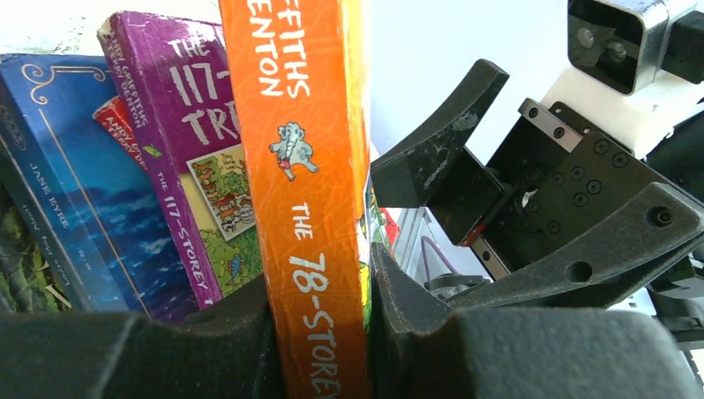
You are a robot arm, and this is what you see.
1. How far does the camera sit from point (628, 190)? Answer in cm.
15.2
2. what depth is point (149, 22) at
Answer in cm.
14.3
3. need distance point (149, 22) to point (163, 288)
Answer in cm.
11.5
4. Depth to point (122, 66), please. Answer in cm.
14.2
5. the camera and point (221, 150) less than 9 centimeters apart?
No.
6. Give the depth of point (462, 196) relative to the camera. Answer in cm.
22.7
